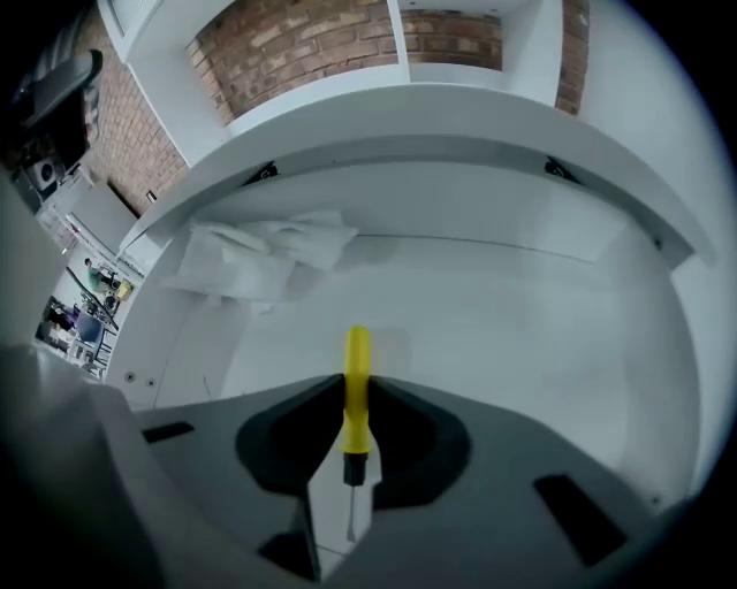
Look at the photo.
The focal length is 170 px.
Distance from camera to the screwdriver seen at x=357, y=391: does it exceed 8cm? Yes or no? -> Yes
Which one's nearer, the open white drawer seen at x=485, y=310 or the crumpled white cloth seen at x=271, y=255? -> open white drawer
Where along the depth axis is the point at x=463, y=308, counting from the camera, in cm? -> 12.2
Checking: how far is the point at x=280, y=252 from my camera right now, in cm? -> 15.8
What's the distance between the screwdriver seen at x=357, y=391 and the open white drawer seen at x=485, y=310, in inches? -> 4.4
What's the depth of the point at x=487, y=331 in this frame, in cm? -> 11.1
